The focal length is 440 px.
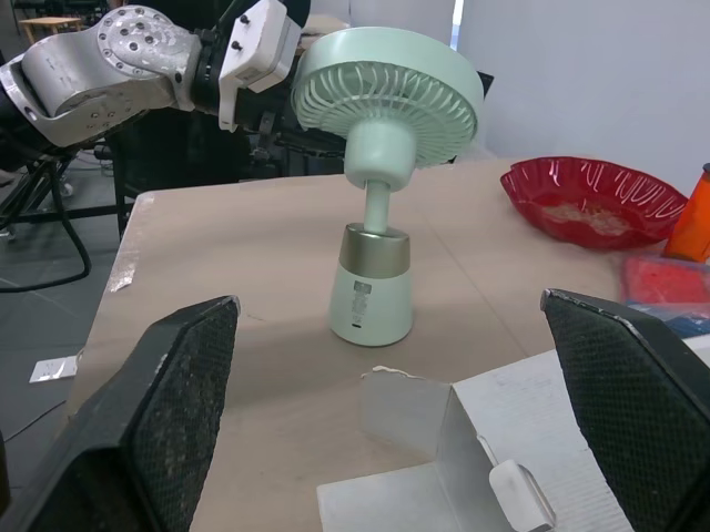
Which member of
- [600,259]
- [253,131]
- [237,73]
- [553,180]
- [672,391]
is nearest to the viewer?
[672,391]

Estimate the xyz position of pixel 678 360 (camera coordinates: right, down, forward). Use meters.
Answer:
(0.048, 0.014, 0.065)

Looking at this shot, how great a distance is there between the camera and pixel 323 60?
0.287 meters

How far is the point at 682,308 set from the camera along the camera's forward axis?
15.48 inches

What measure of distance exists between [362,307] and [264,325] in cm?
10.5

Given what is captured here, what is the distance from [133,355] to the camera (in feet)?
0.226

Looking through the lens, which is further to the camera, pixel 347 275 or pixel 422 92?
pixel 347 275

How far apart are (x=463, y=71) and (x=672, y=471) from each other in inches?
11.12

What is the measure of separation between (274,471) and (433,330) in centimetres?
18.9

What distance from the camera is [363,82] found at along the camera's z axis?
289 millimetres

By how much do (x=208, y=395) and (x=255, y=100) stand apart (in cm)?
26.9

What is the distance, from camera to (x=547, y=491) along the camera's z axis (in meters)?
0.202

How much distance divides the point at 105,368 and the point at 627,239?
0.554 m

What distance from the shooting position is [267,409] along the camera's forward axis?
1.109 ft

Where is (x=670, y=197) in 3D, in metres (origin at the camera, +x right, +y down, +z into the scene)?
(0.408, -0.093, 0.566)

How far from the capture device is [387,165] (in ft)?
1.010

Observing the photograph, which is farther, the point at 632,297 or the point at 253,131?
the point at 632,297

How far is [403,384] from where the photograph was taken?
27.8 cm

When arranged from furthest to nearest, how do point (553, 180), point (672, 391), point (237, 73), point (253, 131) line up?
1. point (553, 180)
2. point (253, 131)
3. point (237, 73)
4. point (672, 391)

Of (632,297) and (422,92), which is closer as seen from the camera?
(422,92)

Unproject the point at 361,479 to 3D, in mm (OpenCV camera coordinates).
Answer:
(2, 142, 293)

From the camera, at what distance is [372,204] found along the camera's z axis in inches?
13.47

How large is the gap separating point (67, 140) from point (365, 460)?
0.300m
